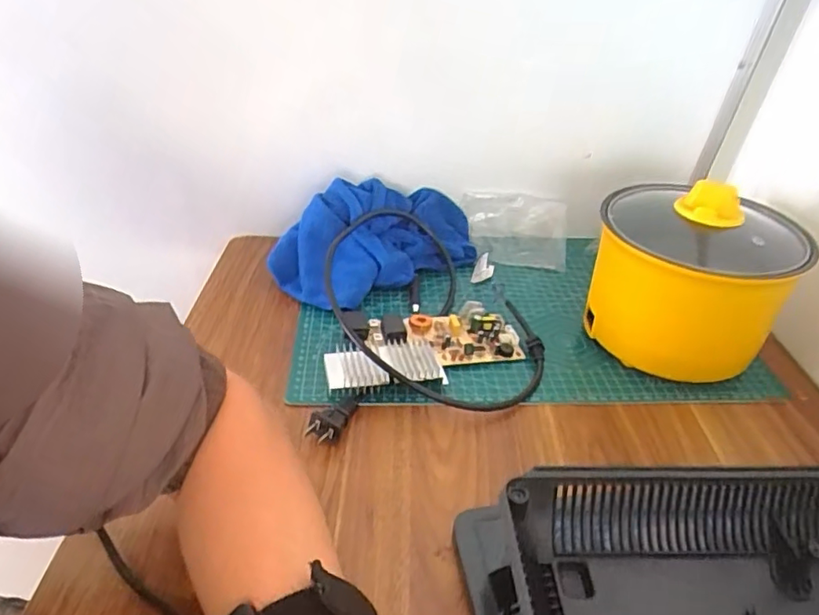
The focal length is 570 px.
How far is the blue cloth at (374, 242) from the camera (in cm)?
63.3
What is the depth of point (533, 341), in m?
0.504
